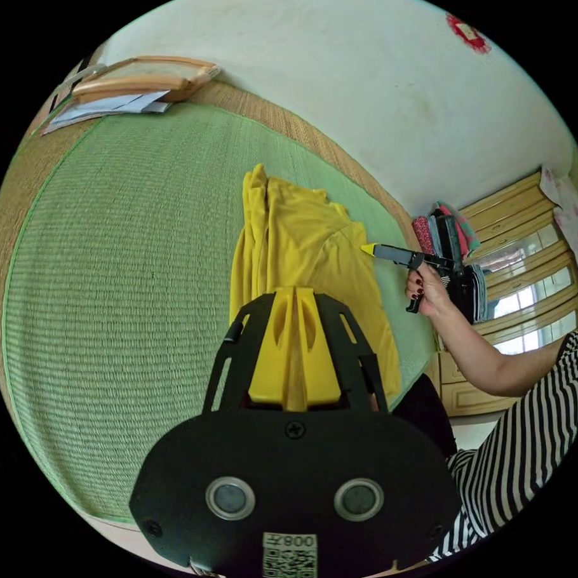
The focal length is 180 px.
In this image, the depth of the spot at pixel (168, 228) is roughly 25.3cm.
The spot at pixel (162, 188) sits 25.9cm from the camera.
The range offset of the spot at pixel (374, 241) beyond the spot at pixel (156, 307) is 44.2cm.
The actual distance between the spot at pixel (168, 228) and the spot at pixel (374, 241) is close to 68.5cm.
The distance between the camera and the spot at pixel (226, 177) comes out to 35.1cm.
